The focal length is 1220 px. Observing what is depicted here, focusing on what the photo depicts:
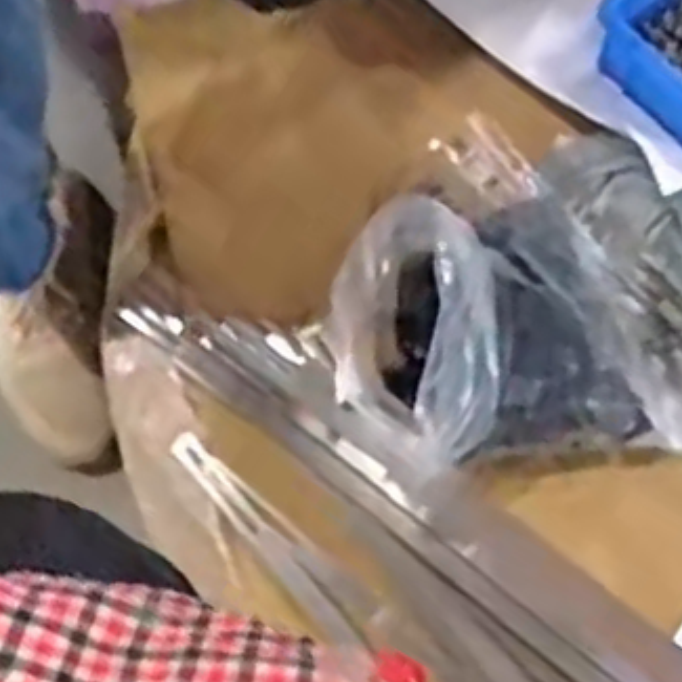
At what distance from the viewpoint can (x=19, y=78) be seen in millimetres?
669

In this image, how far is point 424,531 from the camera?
746 mm

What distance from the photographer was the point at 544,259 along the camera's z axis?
0.75m

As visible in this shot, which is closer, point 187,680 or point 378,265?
point 187,680

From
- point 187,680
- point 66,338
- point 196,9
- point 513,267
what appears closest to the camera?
point 187,680

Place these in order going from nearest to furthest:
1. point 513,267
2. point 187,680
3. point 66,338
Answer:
point 187,680
point 513,267
point 66,338

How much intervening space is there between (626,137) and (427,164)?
0.14m

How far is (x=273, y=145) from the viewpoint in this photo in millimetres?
822

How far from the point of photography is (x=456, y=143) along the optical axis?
797 mm

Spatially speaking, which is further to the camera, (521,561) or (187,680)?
(521,561)

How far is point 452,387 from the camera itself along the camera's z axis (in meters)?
0.67

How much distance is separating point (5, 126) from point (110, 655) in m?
0.44

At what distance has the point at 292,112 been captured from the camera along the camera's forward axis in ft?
2.78

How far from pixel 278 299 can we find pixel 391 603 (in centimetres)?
20.3

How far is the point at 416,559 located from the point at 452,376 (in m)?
0.14

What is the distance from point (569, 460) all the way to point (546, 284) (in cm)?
11.0

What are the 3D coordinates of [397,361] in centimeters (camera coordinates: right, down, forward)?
(3.4, 1.3, 74.1)

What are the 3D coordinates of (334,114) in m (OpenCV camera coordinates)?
(-0.004, -0.154, 0.849)

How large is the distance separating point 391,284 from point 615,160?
19.4 centimetres

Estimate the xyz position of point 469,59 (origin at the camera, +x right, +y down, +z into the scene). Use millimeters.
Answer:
(91, -197, 876)

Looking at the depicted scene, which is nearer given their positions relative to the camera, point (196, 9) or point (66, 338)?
point (66, 338)

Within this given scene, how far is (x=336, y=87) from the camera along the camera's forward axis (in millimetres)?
868

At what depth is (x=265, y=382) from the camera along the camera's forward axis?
766mm
